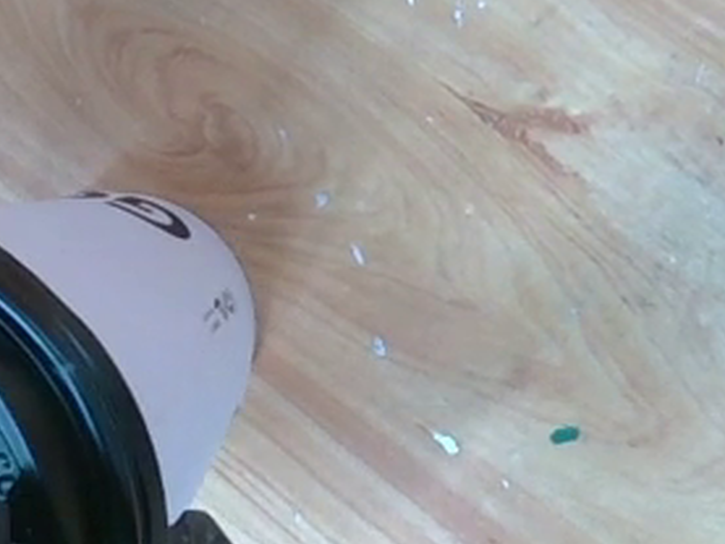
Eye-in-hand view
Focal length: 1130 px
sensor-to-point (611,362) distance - 24.9 cm
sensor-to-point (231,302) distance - 23.9 cm
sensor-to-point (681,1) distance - 23.2 cm
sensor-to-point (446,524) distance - 26.3 cm
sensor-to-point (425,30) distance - 24.0 cm
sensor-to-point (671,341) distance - 24.6 cm
